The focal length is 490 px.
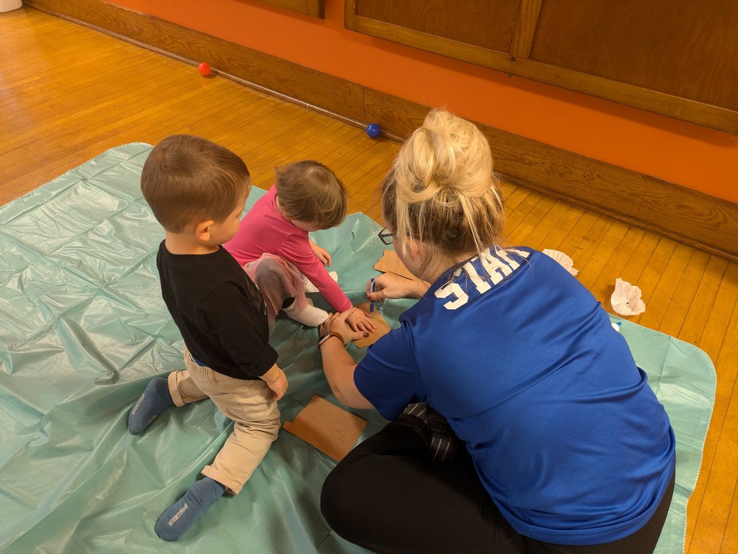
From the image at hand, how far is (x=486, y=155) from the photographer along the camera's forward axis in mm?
856

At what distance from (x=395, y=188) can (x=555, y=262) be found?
1.23 ft

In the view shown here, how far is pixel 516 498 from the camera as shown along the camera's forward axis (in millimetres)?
885

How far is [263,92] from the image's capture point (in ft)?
10.0

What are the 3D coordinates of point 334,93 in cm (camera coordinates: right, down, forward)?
(-19, -103, 276)

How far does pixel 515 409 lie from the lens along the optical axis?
0.83m

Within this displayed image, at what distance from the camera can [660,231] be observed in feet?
7.06

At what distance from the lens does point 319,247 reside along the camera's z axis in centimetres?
178

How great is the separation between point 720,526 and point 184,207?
1.52 meters

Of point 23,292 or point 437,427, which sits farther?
point 23,292

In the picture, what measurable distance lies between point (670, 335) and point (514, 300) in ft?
3.90

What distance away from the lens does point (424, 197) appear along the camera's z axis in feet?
2.73

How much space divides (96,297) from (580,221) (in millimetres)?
2014

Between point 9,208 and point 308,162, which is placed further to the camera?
point 9,208

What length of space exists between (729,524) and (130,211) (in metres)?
2.30

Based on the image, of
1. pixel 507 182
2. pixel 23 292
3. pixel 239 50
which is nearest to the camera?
pixel 23 292

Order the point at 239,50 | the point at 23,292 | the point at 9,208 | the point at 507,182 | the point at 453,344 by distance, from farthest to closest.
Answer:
the point at 239,50, the point at 507,182, the point at 9,208, the point at 23,292, the point at 453,344

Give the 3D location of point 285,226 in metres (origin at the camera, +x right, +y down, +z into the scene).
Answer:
(-0.24, -0.15, 1.43)

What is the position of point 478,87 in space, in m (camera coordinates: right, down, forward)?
(0.51, -0.88, 2.27)

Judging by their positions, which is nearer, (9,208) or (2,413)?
(2,413)

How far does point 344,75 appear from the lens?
2664 mm

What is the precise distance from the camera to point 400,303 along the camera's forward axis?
178cm

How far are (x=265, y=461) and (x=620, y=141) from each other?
1845 mm
